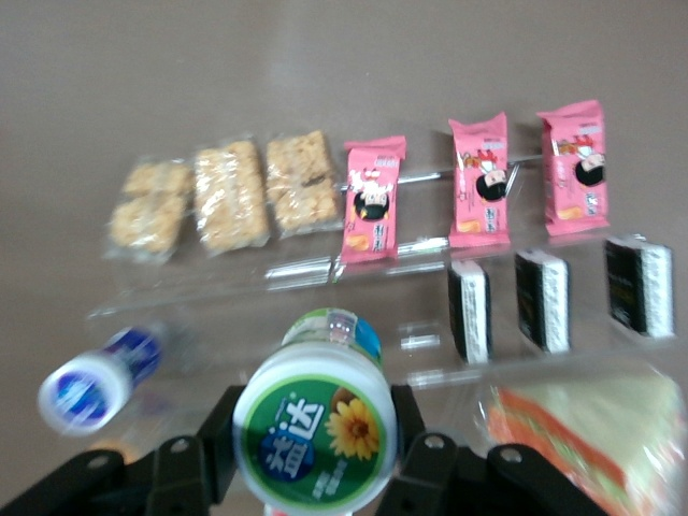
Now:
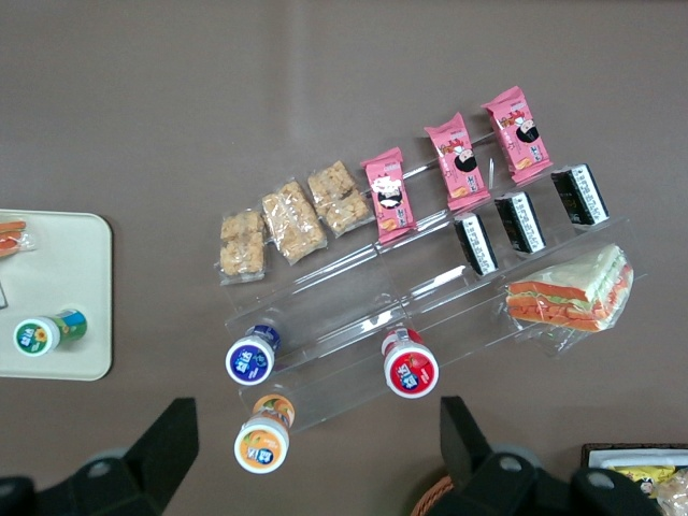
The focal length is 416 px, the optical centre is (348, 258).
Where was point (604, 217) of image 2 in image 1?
[667, 332]
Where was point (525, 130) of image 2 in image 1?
[588, 167]
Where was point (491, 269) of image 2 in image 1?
[482, 358]
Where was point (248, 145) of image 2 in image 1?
[201, 71]
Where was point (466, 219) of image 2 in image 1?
[467, 276]
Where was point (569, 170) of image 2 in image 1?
[638, 248]
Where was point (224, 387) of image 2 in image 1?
hidden
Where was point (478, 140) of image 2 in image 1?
[518, 160]
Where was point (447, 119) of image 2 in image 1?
[485, 118]
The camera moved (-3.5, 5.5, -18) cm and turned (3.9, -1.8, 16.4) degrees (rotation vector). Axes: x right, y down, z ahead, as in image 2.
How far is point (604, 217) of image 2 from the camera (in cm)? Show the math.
In image 1: (667, 332)
Lens distortion: small
Without the rotation = (667, 332) rotated by (-3.9, 1.8, -16.4) degrees = (703, 265)
Shift in x = 703 - 604 = 99 px
Pixels from centre = 703 - 348 = 355 px
Depth = (focal length * move right - pixels from centre * move ahead) / shift = (416 * (-3.5) - 355 * (-18)) / 99 = (-1456 - (-6390)) / 99 = 4934 / 99 = 49.8 cm
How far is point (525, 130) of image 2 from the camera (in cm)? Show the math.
In image 1: (588, 167)
Lens distortion: small
Without the rotation = (588, 167) rotated by (-3.9, 1.8, -16.4) degrees = (569, 129)
Shift in x = 569 - 525 = 44 px
Pixels from centre = 569 - 348 = 221 px
Depth = (focal length * move right - pixels from centre * move ahead) / shift = (416 * (-3.5) - 221 * (-18)) / 44 = (-1456 - (-3978)) / 44 = 2522 / 44 = 57.3 cm
